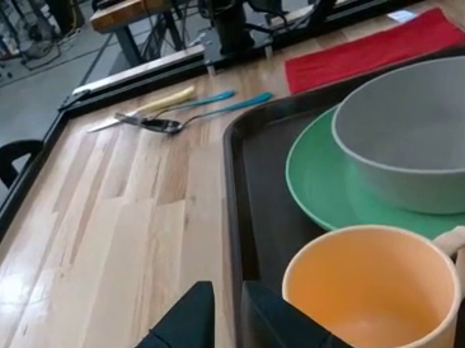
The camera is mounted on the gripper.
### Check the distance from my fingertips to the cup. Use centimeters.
18.3 cm.

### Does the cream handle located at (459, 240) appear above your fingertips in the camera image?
Yes.

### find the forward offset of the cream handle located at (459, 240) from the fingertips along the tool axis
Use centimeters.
12.1 cm.

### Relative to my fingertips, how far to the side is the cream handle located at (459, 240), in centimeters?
Right 14.0 cm.

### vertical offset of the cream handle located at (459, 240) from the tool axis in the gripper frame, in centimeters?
Down 2.9 cm.

